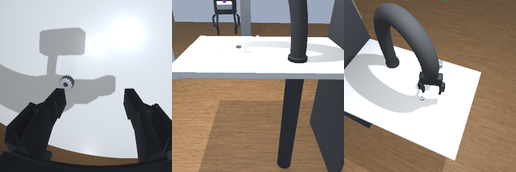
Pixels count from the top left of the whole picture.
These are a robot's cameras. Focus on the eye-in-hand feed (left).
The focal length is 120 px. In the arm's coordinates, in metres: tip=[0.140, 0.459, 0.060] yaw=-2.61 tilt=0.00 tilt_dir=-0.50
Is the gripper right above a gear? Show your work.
Gear: pixel (65, 85)
Spot straight below the gripper: (96, 76)
Gap right in the image ~ -0.060 m
Gap up in the image ~ -0.016 m
Image right, in the arm's axes = (cos(yaw), sin(yaw)) = (cos(-2.61), sin(-2.61)) = (-0.862, -0.507)
Image up, in the arm's axes = (-sin(yaw), cos(yaw)) = (0.507, -0.862)
Move = gap right * image right + gap up * image up = -0.060 * (-0.862, -0.507) + (-0.016) * (0.507, -0.862) = (0.044, 0.044) m
Target = tip + move = (0.140, 0.459) + (0.044, 0.044) = (0.184, 0.503) m
Distance to move = sqrt(0.044**2 + 0.044**2) = 0.062 m
Lined up (within 0.02 m)? 0.062 >= 0.02, so no
